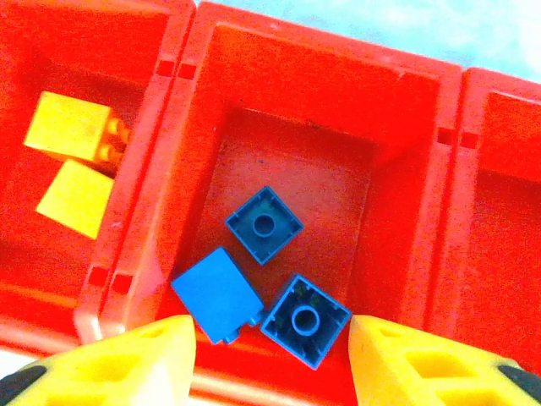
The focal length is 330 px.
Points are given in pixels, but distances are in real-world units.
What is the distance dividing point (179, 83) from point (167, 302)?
107mm

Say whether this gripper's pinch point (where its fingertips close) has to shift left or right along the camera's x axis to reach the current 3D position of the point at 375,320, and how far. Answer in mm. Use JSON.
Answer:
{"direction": "right", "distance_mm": 27}

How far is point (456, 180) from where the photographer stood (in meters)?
0.14

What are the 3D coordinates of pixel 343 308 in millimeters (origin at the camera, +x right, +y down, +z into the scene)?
(35, 49, 160)

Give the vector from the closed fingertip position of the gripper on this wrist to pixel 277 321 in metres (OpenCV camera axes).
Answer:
(0.003, 0.021, 0.070)

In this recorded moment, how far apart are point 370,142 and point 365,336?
0.15m

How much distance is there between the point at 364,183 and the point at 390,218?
0.171ft

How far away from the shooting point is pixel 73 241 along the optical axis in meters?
0.20

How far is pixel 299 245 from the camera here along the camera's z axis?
204mm

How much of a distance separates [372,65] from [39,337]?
0.646 ft

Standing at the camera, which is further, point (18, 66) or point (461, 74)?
point (18, 66)

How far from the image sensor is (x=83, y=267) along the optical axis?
0.648 feet

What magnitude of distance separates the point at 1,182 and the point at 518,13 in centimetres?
36.5

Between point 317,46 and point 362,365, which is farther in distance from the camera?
point 317,46

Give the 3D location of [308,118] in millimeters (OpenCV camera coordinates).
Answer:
(23, -54, 206)

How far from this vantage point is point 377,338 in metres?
0.07

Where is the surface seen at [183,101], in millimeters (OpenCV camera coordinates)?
(-36, -43, 136)

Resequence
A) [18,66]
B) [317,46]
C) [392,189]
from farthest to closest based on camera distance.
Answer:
[18,66] → [392,189] → [317,46]

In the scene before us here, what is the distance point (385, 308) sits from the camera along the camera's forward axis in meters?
0.14

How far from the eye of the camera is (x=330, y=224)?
8.14 inches

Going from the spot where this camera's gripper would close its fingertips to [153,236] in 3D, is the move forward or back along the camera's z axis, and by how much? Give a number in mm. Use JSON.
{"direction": "forward", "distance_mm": 36}

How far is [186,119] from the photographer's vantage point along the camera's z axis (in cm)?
13.5

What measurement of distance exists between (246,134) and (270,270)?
3.38 inches

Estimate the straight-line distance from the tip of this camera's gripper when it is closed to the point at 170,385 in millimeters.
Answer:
31

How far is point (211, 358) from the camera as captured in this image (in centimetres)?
16.6

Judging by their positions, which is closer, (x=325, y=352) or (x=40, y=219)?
(x=325, y=352)

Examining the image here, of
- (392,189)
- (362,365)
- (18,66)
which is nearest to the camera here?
(362,365)
